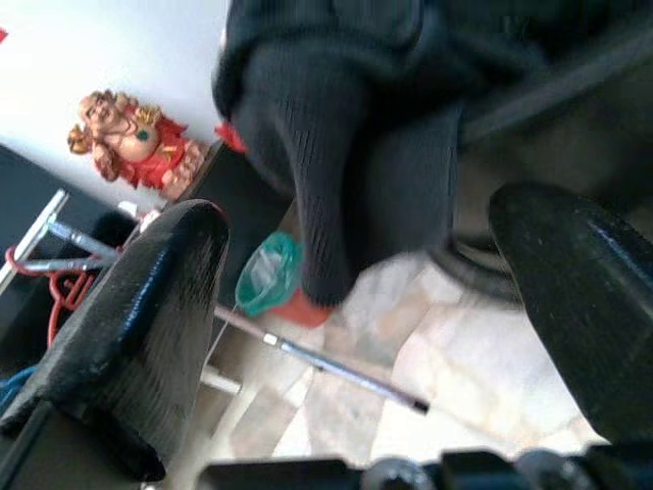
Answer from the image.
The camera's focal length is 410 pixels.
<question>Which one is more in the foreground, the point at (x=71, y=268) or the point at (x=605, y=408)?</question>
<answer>the point at (x=605, y=408)</answer>
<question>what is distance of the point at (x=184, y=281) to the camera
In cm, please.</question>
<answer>7.0 centimeters</answer>
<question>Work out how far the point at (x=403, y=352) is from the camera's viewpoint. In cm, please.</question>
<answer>106.0 centimeters</answer>
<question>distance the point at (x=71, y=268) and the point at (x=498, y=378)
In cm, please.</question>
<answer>84.0 centimeters</answer>
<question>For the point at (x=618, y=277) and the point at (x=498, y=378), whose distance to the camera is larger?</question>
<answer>the point at (x=498, y=378)</answer>
